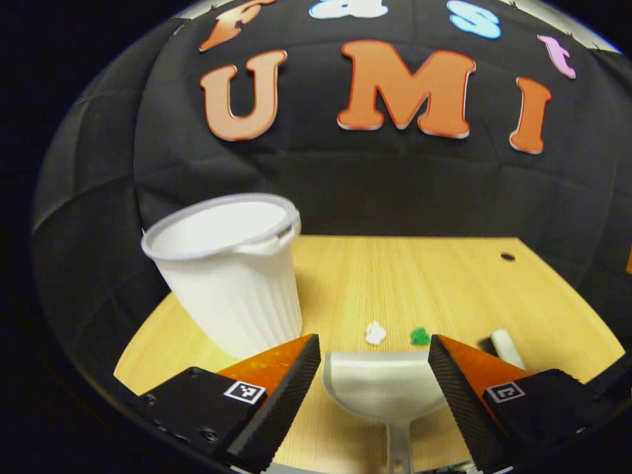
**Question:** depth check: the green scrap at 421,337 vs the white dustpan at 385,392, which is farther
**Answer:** The green scrap

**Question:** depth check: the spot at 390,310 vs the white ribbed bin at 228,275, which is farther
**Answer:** The spot at 390,310

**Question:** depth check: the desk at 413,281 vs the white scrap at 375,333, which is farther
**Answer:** The desk

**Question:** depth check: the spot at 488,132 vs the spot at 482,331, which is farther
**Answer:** The spot at 488,132

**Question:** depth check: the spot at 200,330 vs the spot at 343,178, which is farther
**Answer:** The spot at 343,178

